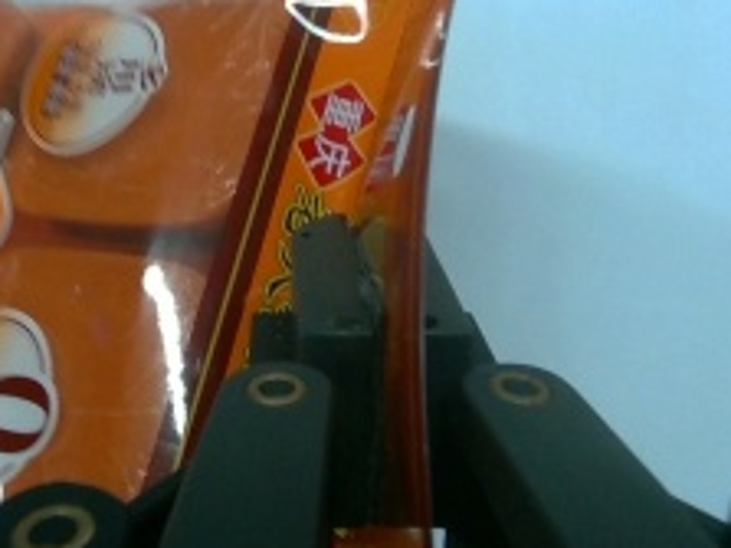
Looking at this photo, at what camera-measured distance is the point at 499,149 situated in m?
0.208

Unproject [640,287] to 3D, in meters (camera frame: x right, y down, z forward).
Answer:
(0.071, 0.003, 0.195)

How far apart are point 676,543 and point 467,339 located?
31 millimetres

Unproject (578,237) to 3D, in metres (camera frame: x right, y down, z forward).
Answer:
(0.057, -0.010, 0.199)

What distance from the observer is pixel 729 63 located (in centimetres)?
22.0

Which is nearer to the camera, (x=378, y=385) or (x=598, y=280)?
(x=378, y=385)

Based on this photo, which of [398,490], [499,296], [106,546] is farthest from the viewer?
[499,296]

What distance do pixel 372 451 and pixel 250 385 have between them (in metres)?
0.017

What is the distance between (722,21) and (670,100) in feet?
0.115

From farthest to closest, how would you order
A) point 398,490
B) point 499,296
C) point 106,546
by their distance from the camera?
point 499,296 > point 398,490 > point 106,546

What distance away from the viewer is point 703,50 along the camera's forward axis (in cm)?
22.2

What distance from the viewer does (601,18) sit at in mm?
225

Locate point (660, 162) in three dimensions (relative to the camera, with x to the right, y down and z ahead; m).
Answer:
(0.082, -0.032, 0.208)

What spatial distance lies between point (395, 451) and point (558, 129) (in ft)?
0.504

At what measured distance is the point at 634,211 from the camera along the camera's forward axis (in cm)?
20.2

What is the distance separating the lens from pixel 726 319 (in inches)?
7.58

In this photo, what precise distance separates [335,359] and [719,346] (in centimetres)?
14.3

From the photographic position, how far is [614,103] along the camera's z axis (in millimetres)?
214

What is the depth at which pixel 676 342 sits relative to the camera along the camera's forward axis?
0.190 m

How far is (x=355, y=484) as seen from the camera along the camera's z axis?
81 mm

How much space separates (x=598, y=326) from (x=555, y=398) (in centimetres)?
12.5

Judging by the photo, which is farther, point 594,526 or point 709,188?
point 709,188

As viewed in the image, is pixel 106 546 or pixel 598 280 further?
pixel 598 280
